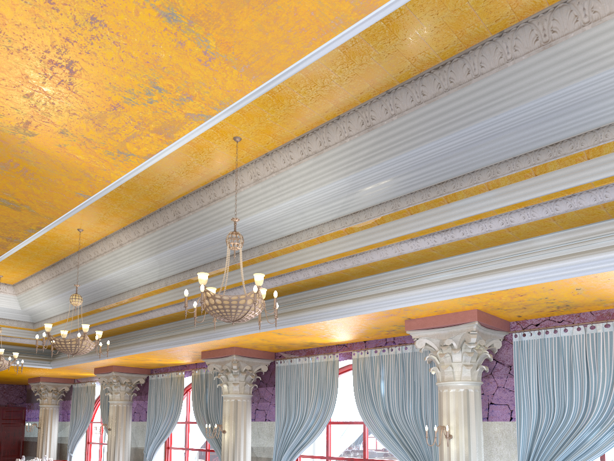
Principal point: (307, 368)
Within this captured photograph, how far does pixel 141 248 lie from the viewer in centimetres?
827

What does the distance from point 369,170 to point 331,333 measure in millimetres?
3208

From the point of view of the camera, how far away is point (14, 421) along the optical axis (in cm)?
1932

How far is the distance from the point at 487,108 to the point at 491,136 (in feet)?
1.06

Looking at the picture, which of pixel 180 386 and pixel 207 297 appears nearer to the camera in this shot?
pixel 207 297

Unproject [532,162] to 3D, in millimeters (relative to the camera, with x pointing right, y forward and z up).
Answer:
(2038, 4636, 1861)

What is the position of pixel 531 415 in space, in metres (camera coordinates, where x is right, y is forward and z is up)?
(2.97, 6.79, -0.62)

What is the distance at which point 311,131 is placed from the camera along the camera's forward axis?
5.52m

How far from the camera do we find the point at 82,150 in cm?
275

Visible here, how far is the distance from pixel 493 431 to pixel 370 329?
231 centimetres

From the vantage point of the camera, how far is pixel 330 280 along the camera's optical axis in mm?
7168

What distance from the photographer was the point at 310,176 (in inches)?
229

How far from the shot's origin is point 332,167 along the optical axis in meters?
5.59

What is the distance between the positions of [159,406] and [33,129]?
35.9 ft

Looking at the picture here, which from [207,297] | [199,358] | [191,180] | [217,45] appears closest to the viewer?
[217,45]

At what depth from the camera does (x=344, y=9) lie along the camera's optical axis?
1.81 metres

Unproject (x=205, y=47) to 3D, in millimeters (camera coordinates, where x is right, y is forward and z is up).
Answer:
(-393, 1996, 1249)

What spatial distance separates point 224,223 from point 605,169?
4481 mm

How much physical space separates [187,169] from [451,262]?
346 centimetres

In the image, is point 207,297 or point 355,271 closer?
point 207,297

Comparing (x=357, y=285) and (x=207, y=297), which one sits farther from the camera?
(x=357, y=285)

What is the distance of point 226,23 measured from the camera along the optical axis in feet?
6.15

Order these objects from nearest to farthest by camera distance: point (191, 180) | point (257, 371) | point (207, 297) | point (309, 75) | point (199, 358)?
point (309, 75) → point (207, 297) → point (191, 180) → point (257, 371) → point (199, 358)
